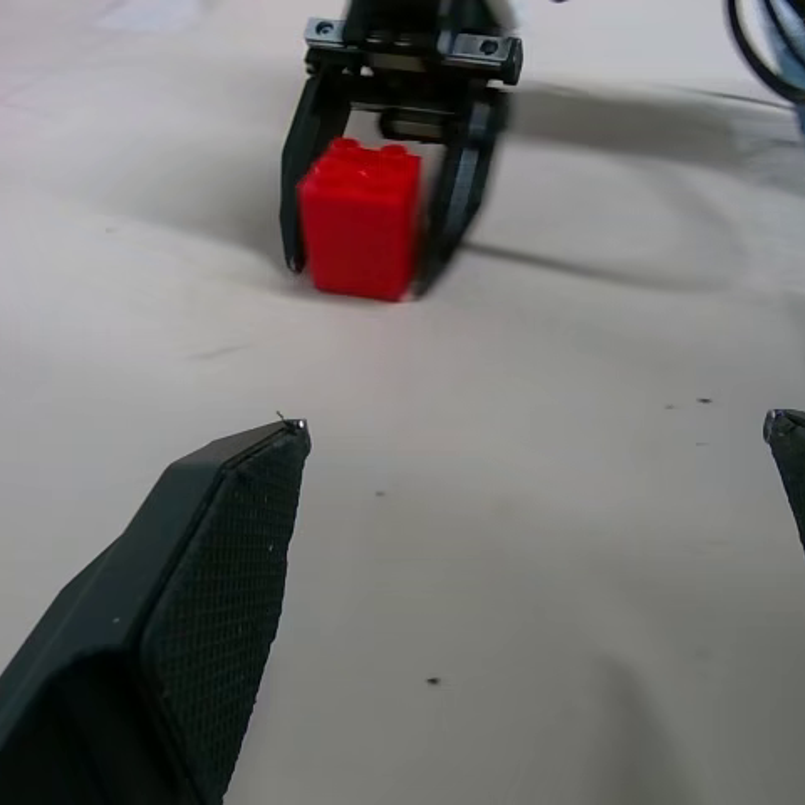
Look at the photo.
[request] will need to grip the red cube @ (359, 192), how wide is it
A: 36 mm
B: 17 mm
[reply] A
[request] Looking at this photo, what's the depth of the red cube @ (359, 192)?
A: 75 mm
B: 46 mm
C: 201 mm
D: 123 mm
[reply] C
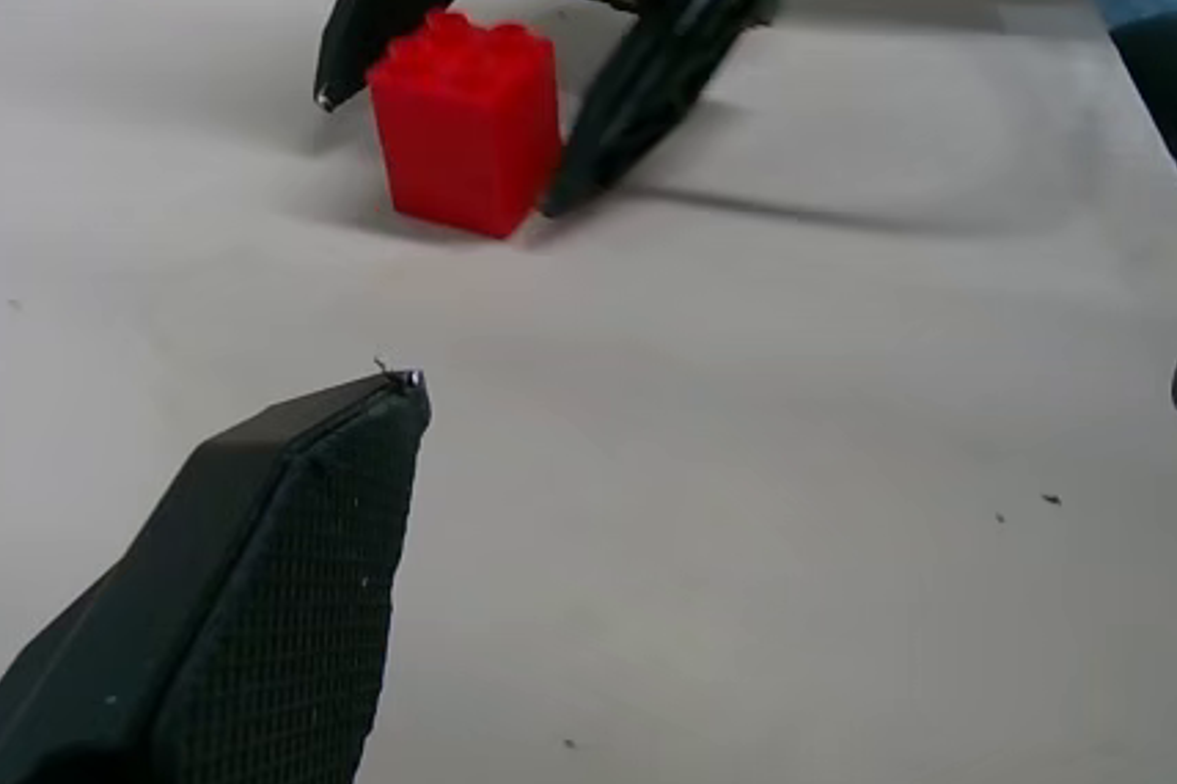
[request] Looking at this photo, what's the depth of the red cube @ (463, 94)?
A: 155 mm
B: 104 mm
C: 230 mm
[reply] C
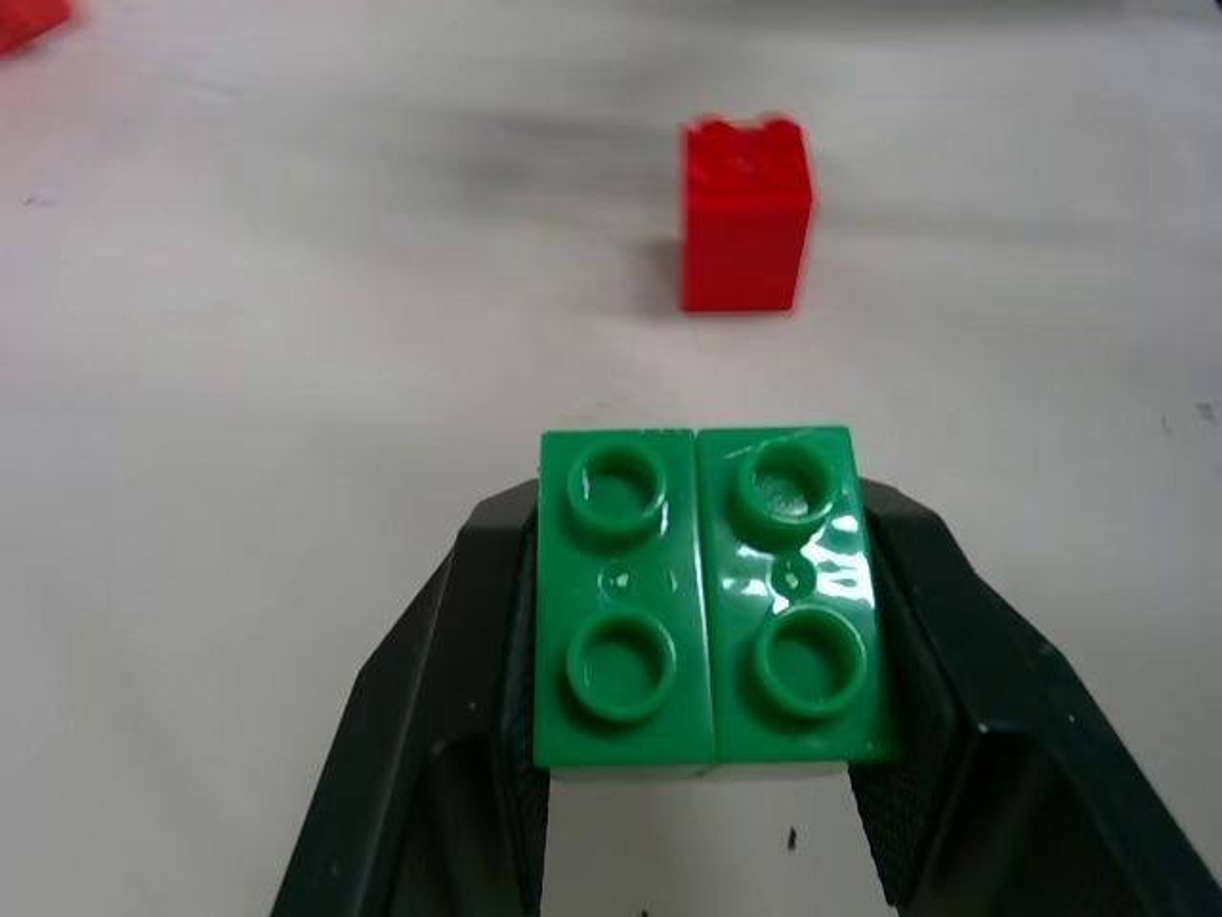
[request] Looking at this photo, what's the depth of the red cube @ (749, 180)?
A: 175 mm
B: 796 mm
C: 373 mm
D: 82 mm
[reply] A
